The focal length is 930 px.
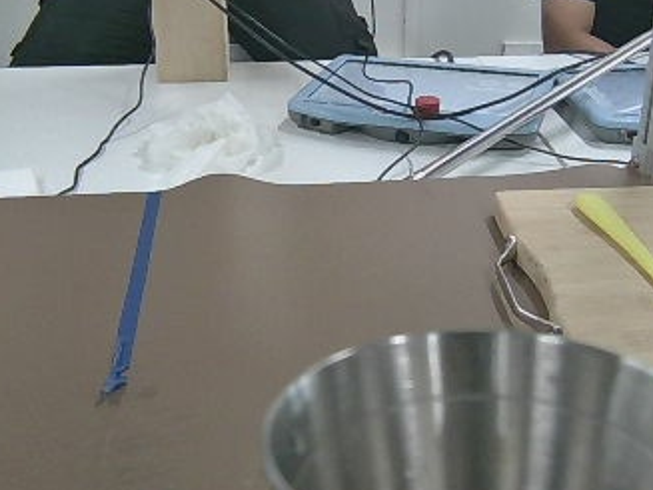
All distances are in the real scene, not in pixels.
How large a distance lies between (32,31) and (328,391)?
4.601 feet

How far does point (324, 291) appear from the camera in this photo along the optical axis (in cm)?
55.7

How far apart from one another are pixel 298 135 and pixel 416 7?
62.46 inches

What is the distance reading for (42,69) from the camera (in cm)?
132.1

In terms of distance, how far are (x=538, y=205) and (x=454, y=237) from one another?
61mm

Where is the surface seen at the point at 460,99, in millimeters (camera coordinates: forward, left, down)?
(1092, -159, -174)

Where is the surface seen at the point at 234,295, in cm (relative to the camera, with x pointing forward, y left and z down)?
(55.4, 5.4, 2.9)

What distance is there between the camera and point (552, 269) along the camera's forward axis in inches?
21.18

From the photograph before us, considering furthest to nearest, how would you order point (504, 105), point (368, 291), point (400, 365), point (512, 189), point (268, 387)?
1. point (504, 105)
2. point (512, 189)
3. point (368, 291)
4. point (268, 387)
5. point (400, 365)

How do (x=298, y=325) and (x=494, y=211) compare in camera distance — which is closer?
(x=298, y=325)

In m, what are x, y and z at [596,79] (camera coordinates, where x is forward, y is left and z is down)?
(1.081, -0.321, -0.197)

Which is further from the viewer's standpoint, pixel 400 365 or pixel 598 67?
pixel 598 67

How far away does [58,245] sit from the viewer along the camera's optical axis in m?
0.615

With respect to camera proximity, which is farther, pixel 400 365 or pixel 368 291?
pixel 368 291

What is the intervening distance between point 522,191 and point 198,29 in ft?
2.329

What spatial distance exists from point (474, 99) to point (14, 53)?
2.614ft

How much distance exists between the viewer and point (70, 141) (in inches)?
41.99

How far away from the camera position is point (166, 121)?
105.7 centimetres

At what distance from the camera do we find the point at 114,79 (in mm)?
1281

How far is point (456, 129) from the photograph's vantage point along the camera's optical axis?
1.015m

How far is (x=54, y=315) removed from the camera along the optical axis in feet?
1.771

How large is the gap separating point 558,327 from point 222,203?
27.6 centimetres

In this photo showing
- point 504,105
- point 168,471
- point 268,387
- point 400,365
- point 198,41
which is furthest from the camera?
point 198,41
